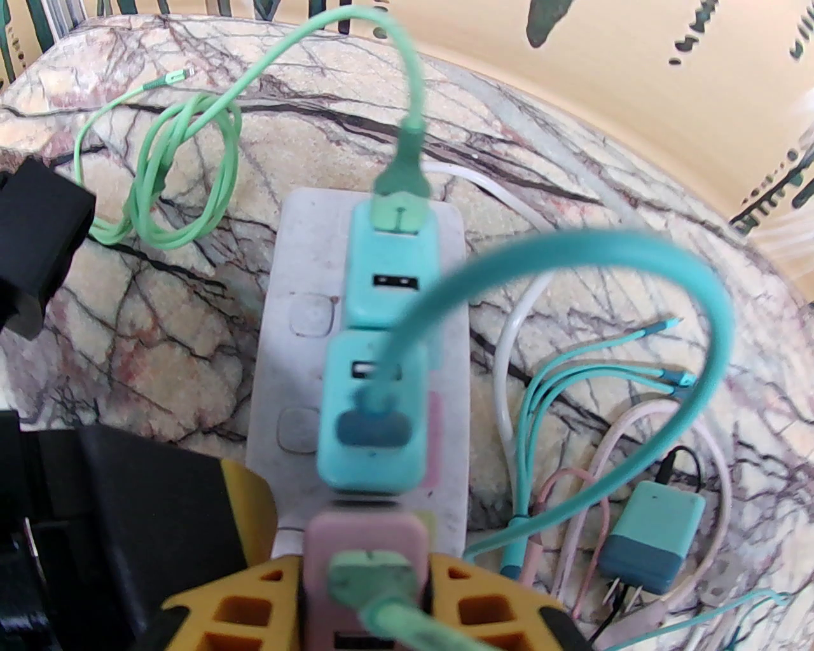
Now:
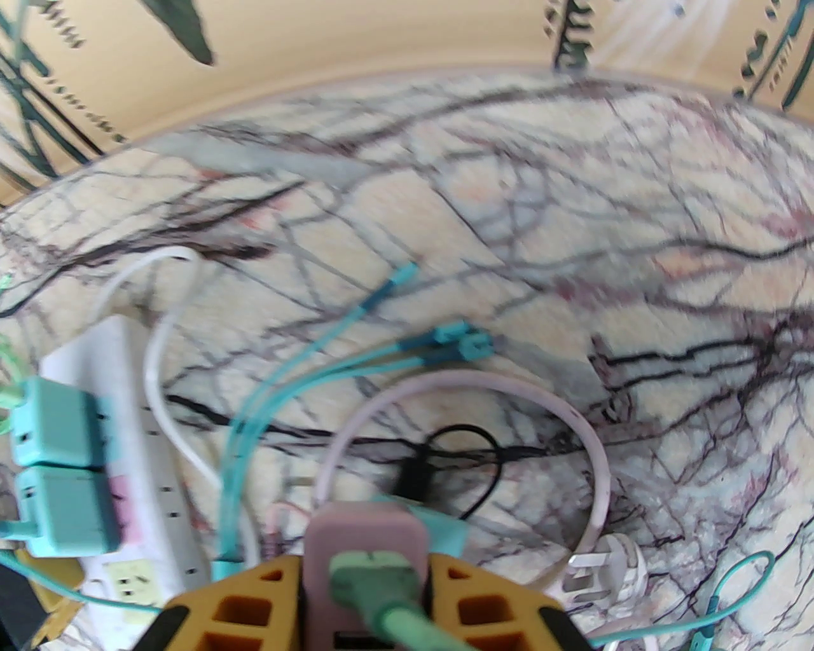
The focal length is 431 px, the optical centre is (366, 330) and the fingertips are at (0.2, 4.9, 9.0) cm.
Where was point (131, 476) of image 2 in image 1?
[449, 398]
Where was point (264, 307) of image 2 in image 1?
[571, 289]
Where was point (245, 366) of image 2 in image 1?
[546, 330]
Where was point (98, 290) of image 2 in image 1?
[357, 158]
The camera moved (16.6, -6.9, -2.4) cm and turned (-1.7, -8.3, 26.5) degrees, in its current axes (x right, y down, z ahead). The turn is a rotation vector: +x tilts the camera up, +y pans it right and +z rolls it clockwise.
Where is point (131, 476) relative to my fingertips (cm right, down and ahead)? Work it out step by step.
In image 1: (449, 398)
Lens distortion: too large to triangulate
Estimated depth ≈ 16.8 cm
Right of the camera ≈ -11.0 cm
Down from the camera ≈ 6.8 cm
Offset = (right, down, depth) − fingertips = (-11.0, 6.8, 16.8) − (0.2, 4.9, 9.0) = (-11.2, 1.9, 7.8) cm
Is that point where the fingertips would close? no
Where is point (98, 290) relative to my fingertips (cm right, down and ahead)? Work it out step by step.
In image 1: (357, 158)
Lens distortion: too large to triangulate
Estimated depth ≈ 24.6 cm
Right of the camera ≈ -18.2 cm
Down from the camera ≈ -2.7 cm
Offset = (right, down, depth) − fingertips = (-18.2, -2.7, 24.6) − (0.2, 4.9, 9.0) = (-18.4, -7.6, 15.6) cm
Is that point where the fingertips would close? no
